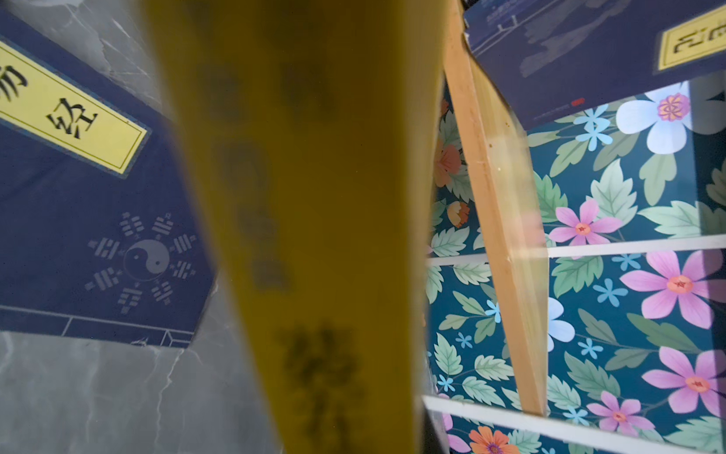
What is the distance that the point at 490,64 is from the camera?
140mm

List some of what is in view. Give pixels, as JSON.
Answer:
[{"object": "yellow book", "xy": [317, 226]}]

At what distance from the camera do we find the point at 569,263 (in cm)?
40.0

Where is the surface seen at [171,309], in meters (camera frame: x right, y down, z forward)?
(-0.127, 0.051, 0.203)

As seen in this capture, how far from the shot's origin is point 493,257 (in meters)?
0.16

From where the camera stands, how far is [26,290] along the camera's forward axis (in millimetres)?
153

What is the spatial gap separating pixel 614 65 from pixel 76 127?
0.30 m

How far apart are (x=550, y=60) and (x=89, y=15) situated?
0.917ft

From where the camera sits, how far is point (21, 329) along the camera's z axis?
0.497ft

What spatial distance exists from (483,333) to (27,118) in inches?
21.57

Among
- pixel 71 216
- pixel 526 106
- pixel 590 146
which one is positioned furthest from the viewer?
pixel 590 146

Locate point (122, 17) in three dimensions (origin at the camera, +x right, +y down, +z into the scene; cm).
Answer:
(-16.5, -13.4, 19.7)

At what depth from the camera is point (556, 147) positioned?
0.36 m

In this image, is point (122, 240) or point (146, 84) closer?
point (122, 240)

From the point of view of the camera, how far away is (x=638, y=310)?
375 mm

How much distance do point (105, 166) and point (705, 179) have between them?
532 mm

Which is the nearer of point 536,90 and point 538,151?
point 536,90

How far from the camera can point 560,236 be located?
15.56 inches
